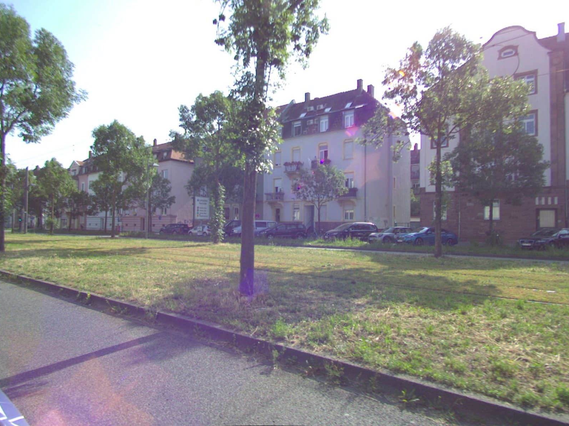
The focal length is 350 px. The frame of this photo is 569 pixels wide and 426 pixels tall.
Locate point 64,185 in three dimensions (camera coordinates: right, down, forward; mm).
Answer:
(-23340, -2804, 36689)

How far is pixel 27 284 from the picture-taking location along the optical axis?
801 centimetres

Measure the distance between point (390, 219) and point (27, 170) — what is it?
150ft

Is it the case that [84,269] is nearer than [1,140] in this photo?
Yes

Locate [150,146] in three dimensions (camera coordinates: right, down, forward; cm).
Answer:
(-1230, -597, 3199)

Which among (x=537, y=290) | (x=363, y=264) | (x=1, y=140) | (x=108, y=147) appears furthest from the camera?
(x=108, y=147)

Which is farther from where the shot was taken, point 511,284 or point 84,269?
point 84,269

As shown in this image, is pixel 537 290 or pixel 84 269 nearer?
pixel 537 290

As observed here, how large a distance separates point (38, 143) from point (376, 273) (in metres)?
12.7

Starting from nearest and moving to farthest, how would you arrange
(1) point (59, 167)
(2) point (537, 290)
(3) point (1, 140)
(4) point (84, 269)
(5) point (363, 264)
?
(2) point (537, 290), (4) point (84, 269), (5) point (363, 264), (3) point (1, 140), (1) point (59, 167)

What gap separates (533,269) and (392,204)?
32.3 m

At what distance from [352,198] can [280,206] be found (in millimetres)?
10232

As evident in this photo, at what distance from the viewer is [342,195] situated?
3067 cm

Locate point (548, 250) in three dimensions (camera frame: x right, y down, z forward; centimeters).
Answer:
(1429, 196, 1987)

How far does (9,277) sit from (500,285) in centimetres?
1166

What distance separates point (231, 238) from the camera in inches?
1309

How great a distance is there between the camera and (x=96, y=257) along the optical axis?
1357cm

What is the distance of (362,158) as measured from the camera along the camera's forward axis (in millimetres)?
38804

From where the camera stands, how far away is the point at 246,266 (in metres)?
11.2

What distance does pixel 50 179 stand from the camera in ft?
120

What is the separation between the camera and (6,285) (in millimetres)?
7967

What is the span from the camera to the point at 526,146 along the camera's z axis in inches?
856

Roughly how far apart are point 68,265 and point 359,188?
32068 mm
